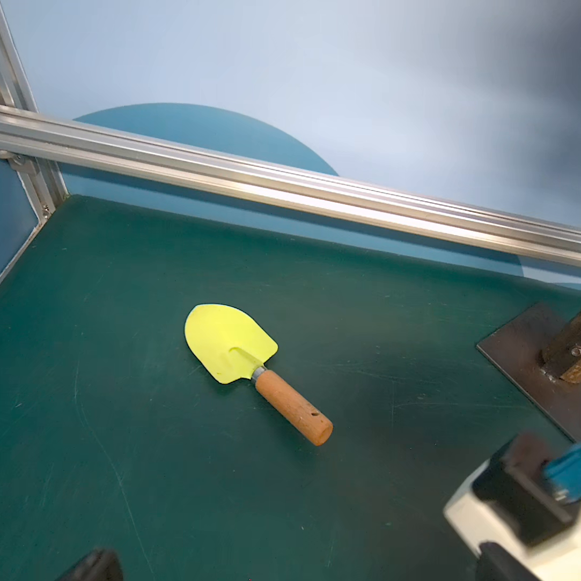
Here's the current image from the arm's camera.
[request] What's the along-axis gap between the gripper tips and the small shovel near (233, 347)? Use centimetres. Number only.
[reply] 25.0
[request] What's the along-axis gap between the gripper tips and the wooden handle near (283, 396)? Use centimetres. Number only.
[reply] 19.4
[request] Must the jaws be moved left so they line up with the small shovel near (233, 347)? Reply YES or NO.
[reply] YES
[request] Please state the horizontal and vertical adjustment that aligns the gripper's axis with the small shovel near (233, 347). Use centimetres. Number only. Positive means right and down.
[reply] [-6.2, 7.3]
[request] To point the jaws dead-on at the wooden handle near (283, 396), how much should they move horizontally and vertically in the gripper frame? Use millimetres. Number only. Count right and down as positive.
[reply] [-11, 88]
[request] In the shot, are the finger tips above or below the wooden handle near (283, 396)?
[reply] below
